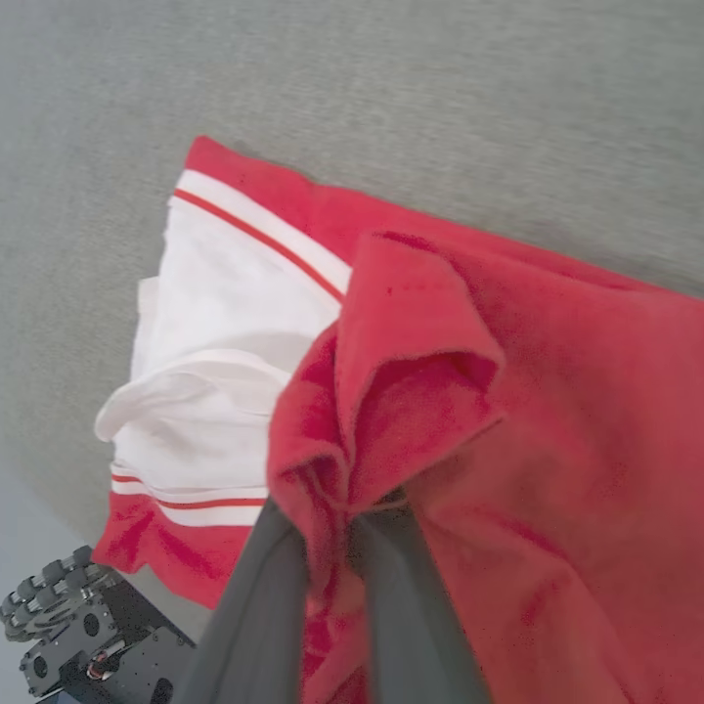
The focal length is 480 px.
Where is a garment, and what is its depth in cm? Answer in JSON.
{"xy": [237, 301], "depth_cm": 19.3}
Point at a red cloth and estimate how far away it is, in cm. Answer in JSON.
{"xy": [610, 428], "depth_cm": 13.7}
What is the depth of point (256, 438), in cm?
18.4
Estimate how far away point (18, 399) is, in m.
0.295
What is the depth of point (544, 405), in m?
0.143
